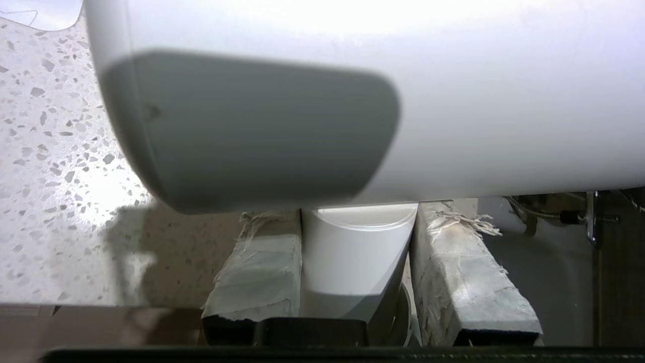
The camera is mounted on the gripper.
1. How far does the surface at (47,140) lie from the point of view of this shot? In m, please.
0.156 m
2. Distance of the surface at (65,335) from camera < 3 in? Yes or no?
no
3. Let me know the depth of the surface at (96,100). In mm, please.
167 mm
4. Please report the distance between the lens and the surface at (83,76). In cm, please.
16.5 cm
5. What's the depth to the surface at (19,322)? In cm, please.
14.9 cm
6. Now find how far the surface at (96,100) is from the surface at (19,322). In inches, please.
4.4 in
